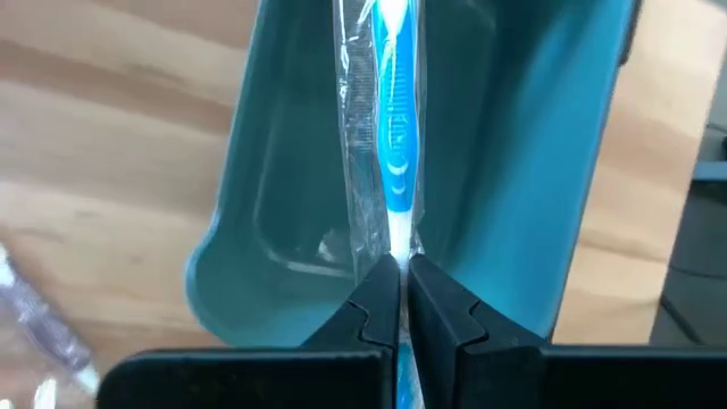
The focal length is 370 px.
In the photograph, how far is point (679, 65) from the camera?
26.2 cm

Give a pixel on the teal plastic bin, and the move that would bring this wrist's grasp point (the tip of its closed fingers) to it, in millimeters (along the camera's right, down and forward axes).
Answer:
[545, 170], offset (71, -34, 63)

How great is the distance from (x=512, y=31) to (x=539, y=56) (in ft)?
0.076

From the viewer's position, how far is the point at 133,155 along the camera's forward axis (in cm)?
17.4

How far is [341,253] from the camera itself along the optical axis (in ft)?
0.671

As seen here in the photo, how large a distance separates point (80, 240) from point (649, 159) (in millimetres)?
353

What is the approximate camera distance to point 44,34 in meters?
0.160

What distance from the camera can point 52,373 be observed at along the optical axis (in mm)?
170

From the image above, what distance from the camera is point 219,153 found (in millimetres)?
185

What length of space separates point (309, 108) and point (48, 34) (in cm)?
11.8

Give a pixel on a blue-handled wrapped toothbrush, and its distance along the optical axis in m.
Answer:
[395, 135], 0.102 m

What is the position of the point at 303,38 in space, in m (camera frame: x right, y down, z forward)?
(-0.035, -0.085, 0.189)

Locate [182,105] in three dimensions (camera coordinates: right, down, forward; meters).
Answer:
(-0.093, -0.048, 0.178)

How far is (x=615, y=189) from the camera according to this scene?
10.12 inches

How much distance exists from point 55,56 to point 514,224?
225 mm

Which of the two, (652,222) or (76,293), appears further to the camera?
(652,222)

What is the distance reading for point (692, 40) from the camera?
0.864ft

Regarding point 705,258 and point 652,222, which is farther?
point 705,258
